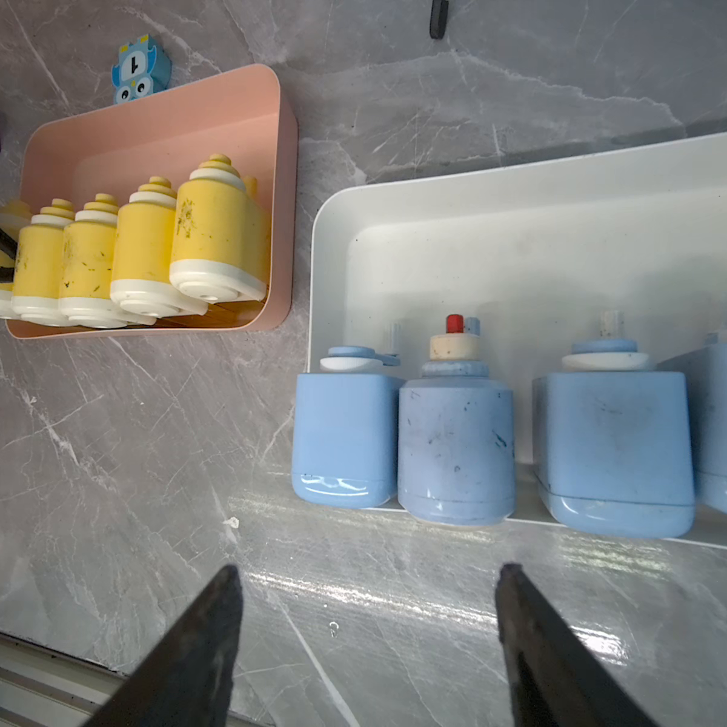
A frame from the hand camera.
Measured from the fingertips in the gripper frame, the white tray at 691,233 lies 18.4 cm to the right, 4.1 cm up and 17.8 cm forward.
